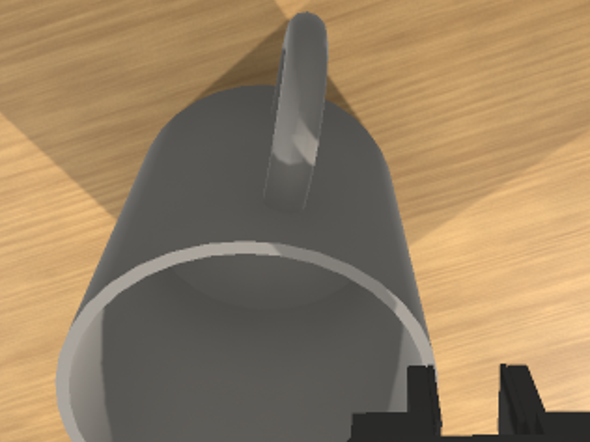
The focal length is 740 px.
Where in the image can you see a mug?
(245,336)

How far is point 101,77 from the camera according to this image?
0.802 ft

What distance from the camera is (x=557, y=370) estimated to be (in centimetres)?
30.3

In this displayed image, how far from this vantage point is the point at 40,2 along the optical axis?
0.766ft

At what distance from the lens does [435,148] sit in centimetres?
25.5

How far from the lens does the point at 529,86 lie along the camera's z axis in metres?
0.243
